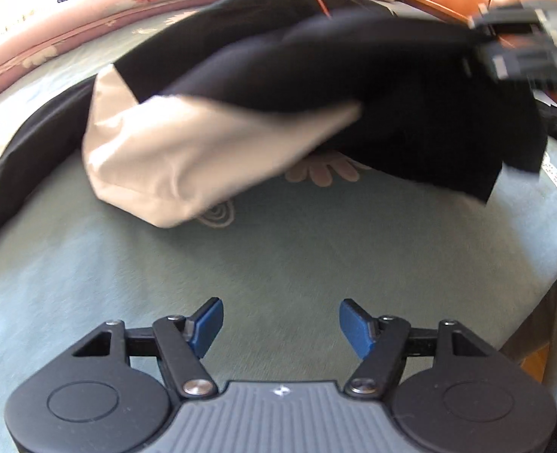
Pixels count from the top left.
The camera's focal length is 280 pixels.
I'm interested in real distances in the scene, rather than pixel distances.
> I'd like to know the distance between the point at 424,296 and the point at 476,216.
11.6 centimetres
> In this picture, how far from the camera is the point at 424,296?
18.7 centimetres
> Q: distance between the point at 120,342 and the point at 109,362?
1.5 centimetres
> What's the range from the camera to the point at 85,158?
24.5 centimetres
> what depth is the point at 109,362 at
6.3 centimetres
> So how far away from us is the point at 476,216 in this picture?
23.0 centimetres
